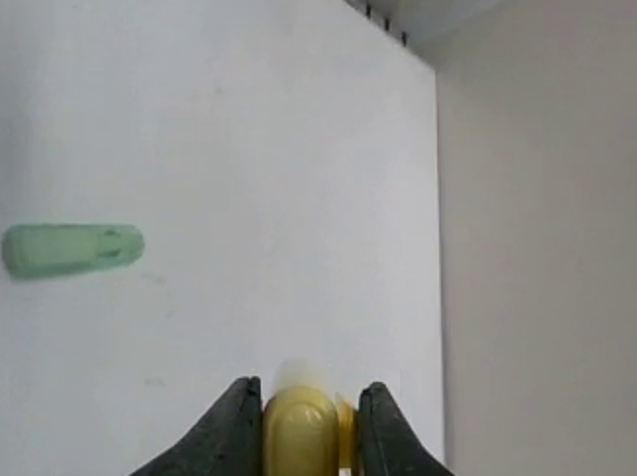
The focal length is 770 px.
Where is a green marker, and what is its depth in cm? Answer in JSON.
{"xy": [38, 251], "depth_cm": 40.5}
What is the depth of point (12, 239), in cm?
39.9
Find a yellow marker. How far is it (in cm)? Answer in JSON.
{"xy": [312, 437], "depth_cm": 11.2}
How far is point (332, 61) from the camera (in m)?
0.656
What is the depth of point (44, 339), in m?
0.412
